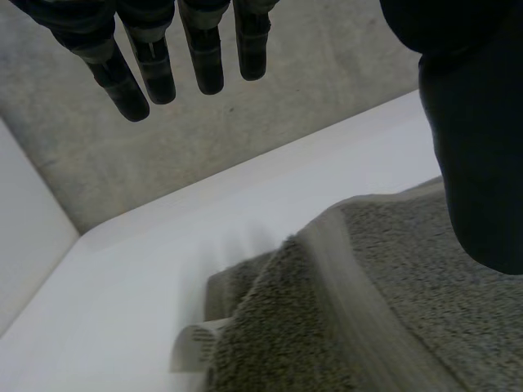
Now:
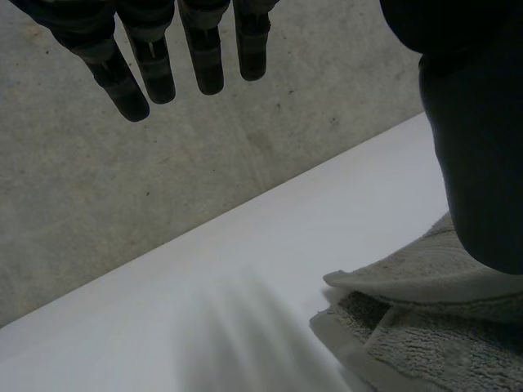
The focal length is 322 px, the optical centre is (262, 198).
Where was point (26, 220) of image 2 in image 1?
[121, 128]
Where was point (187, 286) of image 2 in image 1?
[277, 195]
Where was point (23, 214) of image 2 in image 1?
[118, 121]
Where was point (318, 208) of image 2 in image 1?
[414, 131]
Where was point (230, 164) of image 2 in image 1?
[315, 85]
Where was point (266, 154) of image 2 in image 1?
[353, 77]
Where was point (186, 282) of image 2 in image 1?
[276, 192]
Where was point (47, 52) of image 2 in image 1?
out of view
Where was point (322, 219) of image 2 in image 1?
[421, 140]
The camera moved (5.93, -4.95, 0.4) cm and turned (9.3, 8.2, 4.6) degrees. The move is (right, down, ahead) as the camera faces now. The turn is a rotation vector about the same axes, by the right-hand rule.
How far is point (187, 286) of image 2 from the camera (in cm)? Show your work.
Match in image 1: (277, 195)
Lens distortion: small
Without the rotation = (277, 195) rotated by (-9.3, -8.2, -4.6) degrees = (232, 248)
Disparity in x = 232 - 187 = 45 px
Pixels from centre = 232 - 262 = -30 px
Depth = (focal length * move right - pixels from centre * move ahead) / disparity = (322 * 5.93 - (-30) * 0.4) / 45 = (1909.46 - (-12)) / 45 = 1921.46 / 45 = 42.7 cm
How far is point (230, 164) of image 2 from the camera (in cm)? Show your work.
Match in image 1: (315, 85)
Lens distortion: small
Without the rotation = (315, 85) rotated by (-9.3, -8.2, -4.6) degrees = (260, 140)
Disparity in x = 260 - 230 = 30 px
Pixels from centre = 260 - 262 = -2 px
Depth = (focal length * move right - pixels from centre * move ahead) / disparity = (322 * 5.93 - (-2) * 0.4) / 30 = (1909.46 - (-0.8)) / 30 = 1910.26 / 30 = 63.7 cm
